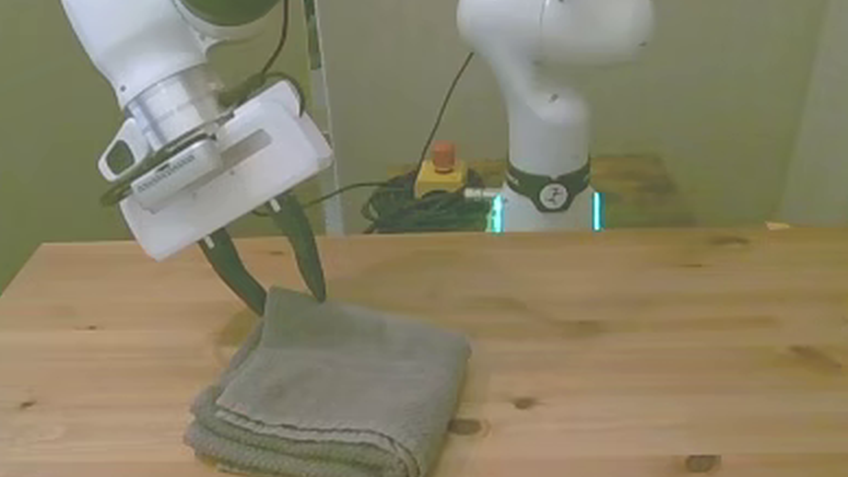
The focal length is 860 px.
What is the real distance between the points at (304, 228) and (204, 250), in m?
0.096
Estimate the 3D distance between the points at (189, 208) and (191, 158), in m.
0.046
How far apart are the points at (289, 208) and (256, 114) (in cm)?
8.3
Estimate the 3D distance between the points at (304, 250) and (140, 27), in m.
0.223
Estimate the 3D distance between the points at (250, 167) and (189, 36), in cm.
12.2
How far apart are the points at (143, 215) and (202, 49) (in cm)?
15.7
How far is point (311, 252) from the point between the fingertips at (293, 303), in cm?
5.4
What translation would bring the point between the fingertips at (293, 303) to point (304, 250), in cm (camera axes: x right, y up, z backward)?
1.5, 4.6, 3.4
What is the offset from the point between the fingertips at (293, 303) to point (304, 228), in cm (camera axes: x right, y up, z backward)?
1.3, 6.6, 2.5
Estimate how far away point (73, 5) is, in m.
0.697
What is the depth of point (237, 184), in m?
0.741
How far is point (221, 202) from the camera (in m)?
0.750
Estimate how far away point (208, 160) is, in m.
0.743
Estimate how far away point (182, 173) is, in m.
0.754
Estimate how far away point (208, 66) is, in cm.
73.3
